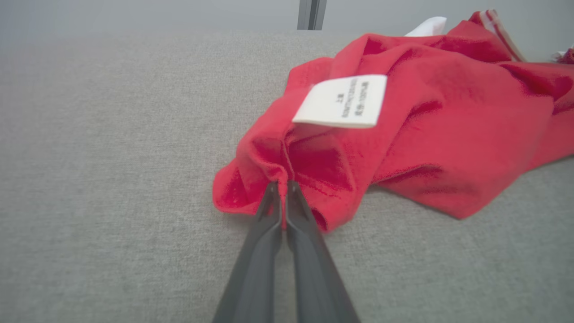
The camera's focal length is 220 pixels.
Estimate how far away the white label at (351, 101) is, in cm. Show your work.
Actual span ≈ 3.2 cm
Edges: (303, 101), (382, 101)
Span in pixels = 382 - 303 = 79 px
Distance = focal length * actual span / span in pixels = 220 * 3.2 / 79 = 8.9 cm
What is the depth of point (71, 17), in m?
0.478
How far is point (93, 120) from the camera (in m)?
0.159
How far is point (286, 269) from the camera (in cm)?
10.8
